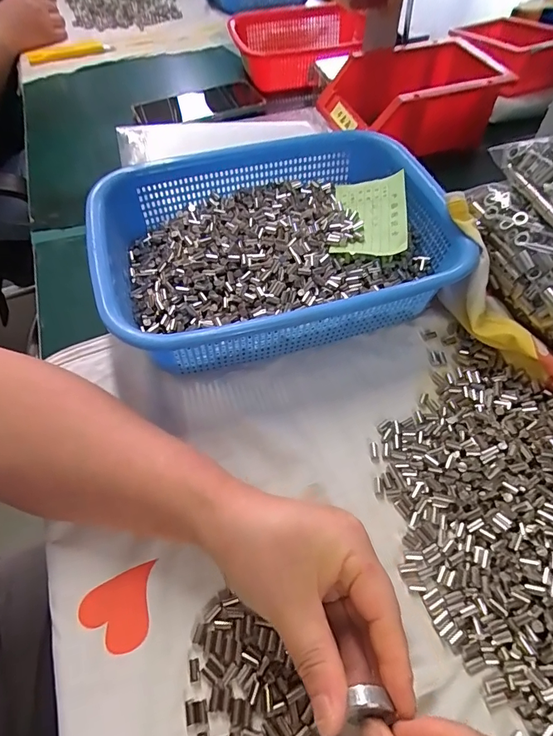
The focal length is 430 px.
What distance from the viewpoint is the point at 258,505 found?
0.729ft

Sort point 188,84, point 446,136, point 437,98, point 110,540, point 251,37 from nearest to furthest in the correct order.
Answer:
point 110,540 → point 437,98 → point 446,136 → point 251,37 → point 188,84

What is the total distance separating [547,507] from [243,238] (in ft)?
0.977

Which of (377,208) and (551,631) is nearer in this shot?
(551,631)

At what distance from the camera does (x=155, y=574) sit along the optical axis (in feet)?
0.859

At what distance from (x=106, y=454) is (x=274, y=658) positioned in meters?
0.148

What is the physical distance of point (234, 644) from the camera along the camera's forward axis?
0.240 meters

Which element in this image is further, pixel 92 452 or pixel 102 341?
pixel 102 341

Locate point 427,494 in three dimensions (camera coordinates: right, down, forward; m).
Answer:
(0.102, 0.086, 0.289)

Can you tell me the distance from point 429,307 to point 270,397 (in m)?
0.164

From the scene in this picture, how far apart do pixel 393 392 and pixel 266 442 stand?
0.109 m

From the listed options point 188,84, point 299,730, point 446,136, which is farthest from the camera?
point 188,84

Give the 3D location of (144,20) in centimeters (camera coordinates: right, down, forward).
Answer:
(-24.1, -63.4, 77.4)

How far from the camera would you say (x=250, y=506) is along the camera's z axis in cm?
22.1

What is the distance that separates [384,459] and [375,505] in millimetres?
34

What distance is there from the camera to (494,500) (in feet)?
0.904

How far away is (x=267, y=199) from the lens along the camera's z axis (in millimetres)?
406

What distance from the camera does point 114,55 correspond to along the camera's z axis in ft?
2.312

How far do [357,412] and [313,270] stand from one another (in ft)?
0.401

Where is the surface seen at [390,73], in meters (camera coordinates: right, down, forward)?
(0.135, -0.350, 0.505)

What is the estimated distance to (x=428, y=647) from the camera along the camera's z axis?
0.799 ft

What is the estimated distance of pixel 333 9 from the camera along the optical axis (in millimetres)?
649

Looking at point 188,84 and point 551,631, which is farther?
point 188,84
